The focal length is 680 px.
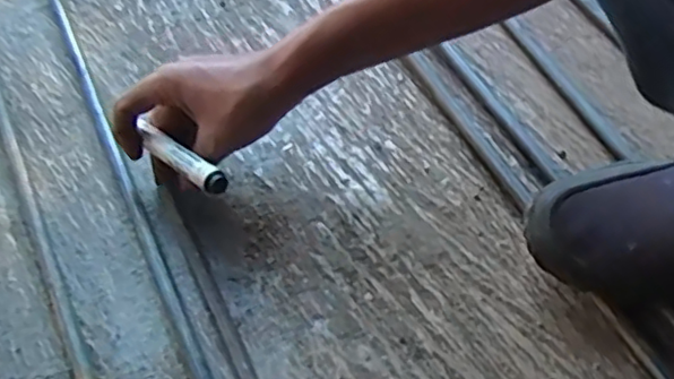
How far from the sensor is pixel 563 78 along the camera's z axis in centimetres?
59.2

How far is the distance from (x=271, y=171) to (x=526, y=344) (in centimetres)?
22.7

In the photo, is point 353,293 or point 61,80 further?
point 61,80

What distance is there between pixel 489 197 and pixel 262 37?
26.3 cm

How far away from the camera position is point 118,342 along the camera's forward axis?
0.448 m

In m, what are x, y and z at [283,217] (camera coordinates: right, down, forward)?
(-0.040, 0.021, 0.506)

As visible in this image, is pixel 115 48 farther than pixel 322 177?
Yes

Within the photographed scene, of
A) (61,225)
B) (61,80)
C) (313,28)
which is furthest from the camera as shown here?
(61,80)

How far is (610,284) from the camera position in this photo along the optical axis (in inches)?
16.77

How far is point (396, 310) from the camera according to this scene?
0.459 meters

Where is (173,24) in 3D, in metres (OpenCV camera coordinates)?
(-0.155, -0.157, 0.644)

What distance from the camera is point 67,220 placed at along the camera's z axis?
1.666 feet

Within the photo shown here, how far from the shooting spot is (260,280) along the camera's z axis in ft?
1.556

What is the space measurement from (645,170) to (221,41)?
15.00 inches

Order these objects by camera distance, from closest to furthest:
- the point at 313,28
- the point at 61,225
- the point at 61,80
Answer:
the point at 313,28, the point at 61,225, the point at 61,80

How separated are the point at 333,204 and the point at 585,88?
24.8cm

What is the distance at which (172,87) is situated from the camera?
1.511ft

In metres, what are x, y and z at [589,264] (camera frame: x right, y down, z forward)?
(0.158, 0.047, 0.426)

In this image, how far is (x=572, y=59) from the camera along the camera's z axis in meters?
0.607

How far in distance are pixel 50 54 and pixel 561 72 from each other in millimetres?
458

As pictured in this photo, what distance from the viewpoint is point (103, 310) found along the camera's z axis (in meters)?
0.461

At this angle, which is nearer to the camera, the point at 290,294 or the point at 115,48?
the point at 290,294

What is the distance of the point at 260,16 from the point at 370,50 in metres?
0.239
